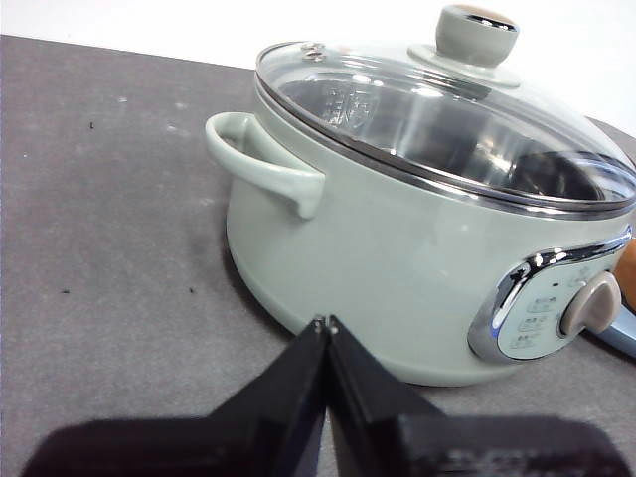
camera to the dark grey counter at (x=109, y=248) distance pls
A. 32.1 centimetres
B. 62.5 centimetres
A
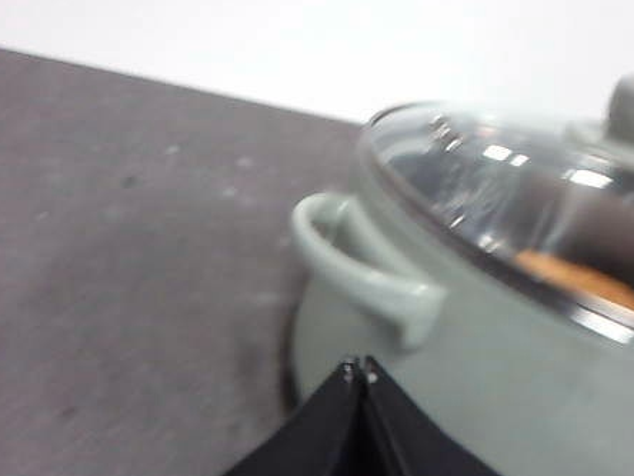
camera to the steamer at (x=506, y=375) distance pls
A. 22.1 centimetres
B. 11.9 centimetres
A
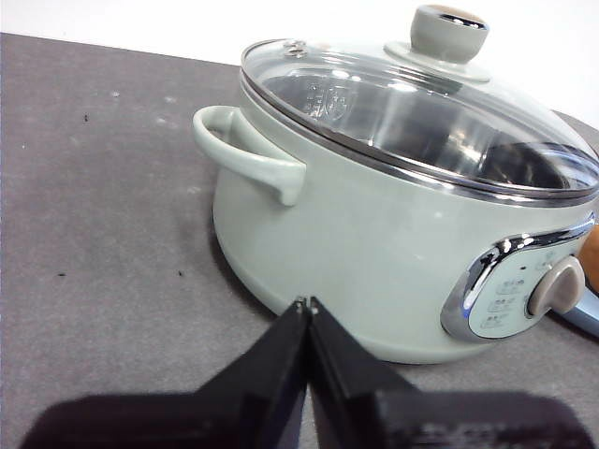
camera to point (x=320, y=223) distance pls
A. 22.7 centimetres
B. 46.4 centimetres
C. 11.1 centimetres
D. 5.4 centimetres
A
